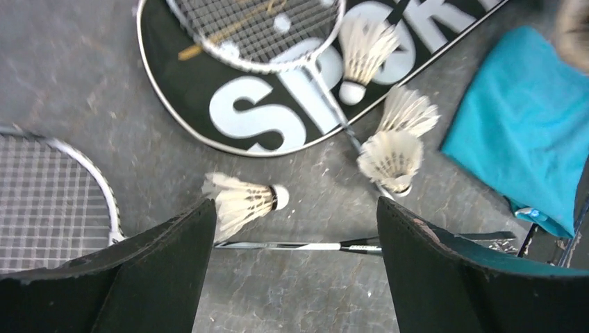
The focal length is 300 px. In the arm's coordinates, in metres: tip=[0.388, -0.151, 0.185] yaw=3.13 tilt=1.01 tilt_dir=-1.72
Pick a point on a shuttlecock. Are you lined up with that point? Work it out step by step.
Shuttlecock: pixel (243, 200)
Going straight down, the gripper lands at: (264, 203)
Error right in the image: about -0.021 m
Error up in the image: about 0.003 m
Image right, in the arm's axes = (cos(yaw), sin(yaw)) = (cos(3.13), sin(3.13)) = (-1.000, 0.012)
Image up, in the arm's axes = (-sin(yaw), cos(yaw)) = (-0.012, -1.000)
Move = error right * image right + error up * image up = -0.021 * (-1.000, 0.012) + 0.003 * (-0.012, -1.000) = (0.021, -0.003) m
Target = tip + move = (0.388, -0.151) + (0.021, -0.003) = (0.409, -0.154) m
Distance to move = sqrt(0.021^2 + (-0.003)^2) = 0.021 m
Lined up (within 0.02 m)? 0.021 >= 0.02, so no
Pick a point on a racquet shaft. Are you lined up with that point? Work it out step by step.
Racquet shaft: pixel (299, 245)
Going straight down, the gripper lands at: (264, 203)
Error right in the image: about 0.035 m
Error up in the image: about -0.042 m
Image right, in the arm's axes = (cos(yaw), sin(yaw)) = (cos(3.13), sin(3.13)) = (-1.000, 0.012)
Image up, in the arm's axes = (-sin(yaw), cos(yaw)) = (-0.012, -1.000)
Move = error right * image right + error up * image up = 0.035 * (-1.000, 0.012) + (-0.042) * (-0.012, -1.000) = (-0.034, 0.042) m
Target = tip + move = (0.388, -0.151) + (-0.034, 0.042) = (0.354, -0.109) m
Distance to move = sqrt((-0.034)^2 + 0.042^2) = 0.054 m
Lined up (within 0.02 m)? 0.054 >= 0.02, so no
